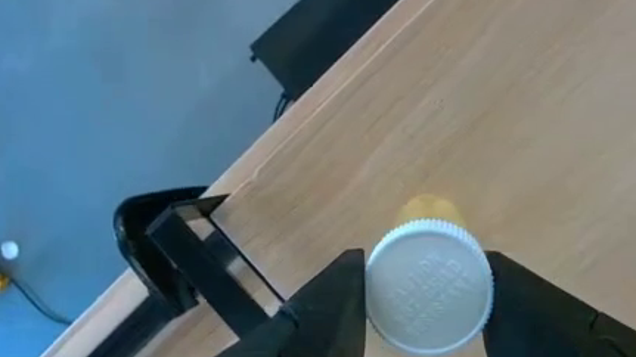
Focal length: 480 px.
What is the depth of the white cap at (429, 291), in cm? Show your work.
Physical size ≈ 2.8 cm
Edges: (429, 219), (429, 356)
Size in the image = 356 - 219 = 137 px
Depth = focal length * physical size / size in the image = 480 * 2.8 / 137 = 9.8 cm
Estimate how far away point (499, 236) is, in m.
0.156
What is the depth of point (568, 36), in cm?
14.9
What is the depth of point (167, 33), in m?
1.167
